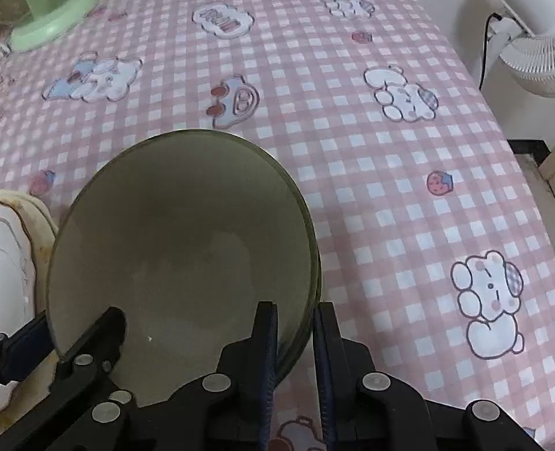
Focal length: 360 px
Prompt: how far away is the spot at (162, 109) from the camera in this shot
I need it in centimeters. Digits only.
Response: 31

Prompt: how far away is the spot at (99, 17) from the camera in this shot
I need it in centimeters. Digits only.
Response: 41

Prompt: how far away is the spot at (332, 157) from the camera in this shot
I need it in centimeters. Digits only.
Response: 28

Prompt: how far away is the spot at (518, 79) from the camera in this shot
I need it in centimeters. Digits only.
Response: 51

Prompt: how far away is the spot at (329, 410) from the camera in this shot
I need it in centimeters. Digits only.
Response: 7

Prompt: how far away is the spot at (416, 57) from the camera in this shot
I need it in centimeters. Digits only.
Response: 34

